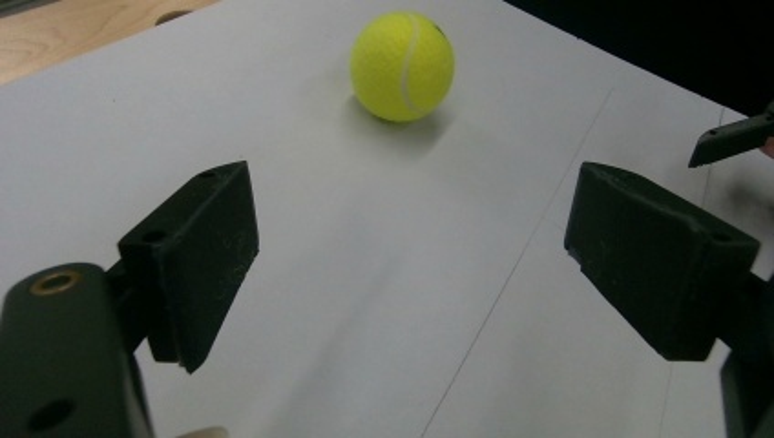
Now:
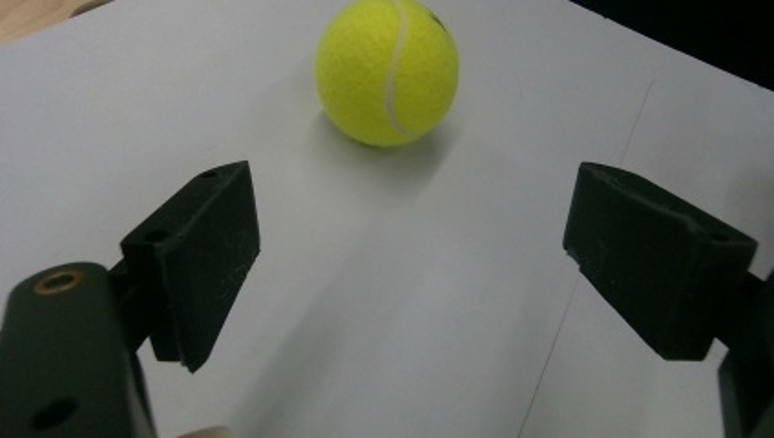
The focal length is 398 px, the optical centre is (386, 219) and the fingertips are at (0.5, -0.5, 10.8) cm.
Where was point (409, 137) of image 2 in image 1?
[417, 115]
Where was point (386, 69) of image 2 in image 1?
[402, 61]
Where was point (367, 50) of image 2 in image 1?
[390, 47]
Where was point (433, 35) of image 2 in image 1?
[436, 39]
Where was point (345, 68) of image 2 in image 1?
[373, 60]
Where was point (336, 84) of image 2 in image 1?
[366, 72]
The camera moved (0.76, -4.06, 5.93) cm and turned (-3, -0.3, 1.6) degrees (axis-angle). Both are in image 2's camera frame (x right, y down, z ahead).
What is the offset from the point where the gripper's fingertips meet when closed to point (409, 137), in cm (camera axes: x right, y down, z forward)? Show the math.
Match in image 1: (417, 115)
Lens distortion: small
Corrected for the turn = (417, 115) rotated by (3, 0.3, -1.6) degrees = (416, 91)
Parallax in y = 91 - 137 = -46 px
Pixels from centre = 91 - 219 = -128 px
Depth = (focal length * move down - pixels from centre * move ahead) / parallax = (398 * (-4.06) - (-128) * 5.93) / (-46) = (-1615.88 - (-759.04)) / (-46) = -856.84 / (-46) = 18.6 cm
Right of the camera = (x - centre x) * depth / focal length = (409 - 386) * 18.6 / 398 = 1.1 cm
Down from the camera = (y - centre y) * depth / focal length = (137 - 219) * 18.6 / 398 = -3.8 cm
Offset = (right, down, depth) - fingertips = (1.1, -3.8, 18.6) - (0.5, -0.5, 10.8) = (0.6, -3.3, 7.8) cm
If I closed now, would that point be between the fingertips? no
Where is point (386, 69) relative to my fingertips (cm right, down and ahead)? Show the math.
Match in image 1: (402, 61)
Lens distortion: small
Corrected for the turn = (402, 61) rotated by (3, 0.3, -1.6) degrees = (400, 36)
Parallax in y = 36 - 69 = -33 px
Pixels from centre = 36 - 219 = -183 px
Depth = (focal length * move down - pixels from centre * move ahead) / parallax = (398 * (-4.06) - (-183) * 5.93) / (-33) = (-1615.88 - (-1085.19)) / (-33) = -530.69 / (-33) = 16.1 cm
Right of the camera = (x - centre x) * depth / focal length = (386 - 386) * 16.1 / 398 = 0.0 cm
Down from the camera = (y - centre y) * depth / focal length = (69 - 219) * 16.1 / 398 = -6.1 cm
Offset = (right, down, depth) - fingertips = (0.0, -6.1, 16.1) - (0.5, -0.5, 10.8) = (-0.5, -5.6, 5.3) cm
If I closed now, would that point be between the fingertips? no
